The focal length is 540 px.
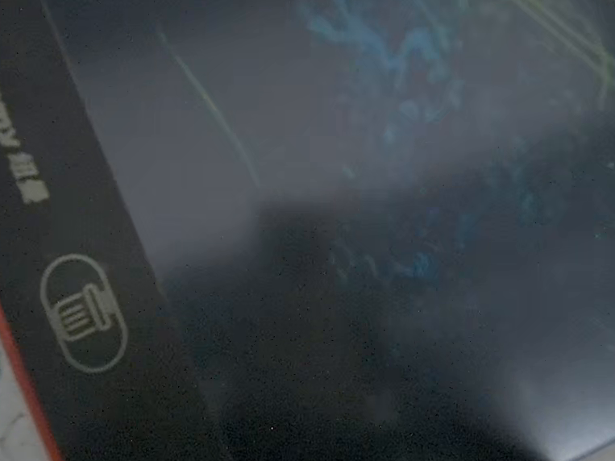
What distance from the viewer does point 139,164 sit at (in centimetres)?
10.2

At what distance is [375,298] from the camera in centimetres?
10.1

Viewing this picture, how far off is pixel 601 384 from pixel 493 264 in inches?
1.16

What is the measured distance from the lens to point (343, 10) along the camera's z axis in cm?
10.2

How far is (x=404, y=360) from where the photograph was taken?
0.100 m

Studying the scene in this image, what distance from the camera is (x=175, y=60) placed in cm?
10.2

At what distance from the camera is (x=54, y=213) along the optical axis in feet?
0.331

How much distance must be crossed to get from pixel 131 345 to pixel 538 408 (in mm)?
76

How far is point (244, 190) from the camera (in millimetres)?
102

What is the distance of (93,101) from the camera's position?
0.102m

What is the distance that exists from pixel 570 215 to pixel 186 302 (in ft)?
0.239

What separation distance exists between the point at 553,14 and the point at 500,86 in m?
0.016

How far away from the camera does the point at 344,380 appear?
10.0cm

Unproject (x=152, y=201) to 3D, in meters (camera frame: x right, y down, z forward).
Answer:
(-0.029, -0.005, 0.102)

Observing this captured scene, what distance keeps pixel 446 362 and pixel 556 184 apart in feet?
0.122

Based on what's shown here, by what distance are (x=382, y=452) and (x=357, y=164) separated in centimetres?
5.0

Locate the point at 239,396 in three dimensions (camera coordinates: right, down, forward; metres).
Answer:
(-0.012, 0.029, 0.100)

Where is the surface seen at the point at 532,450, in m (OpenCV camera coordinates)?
(0.042, 0.038, 0.101)
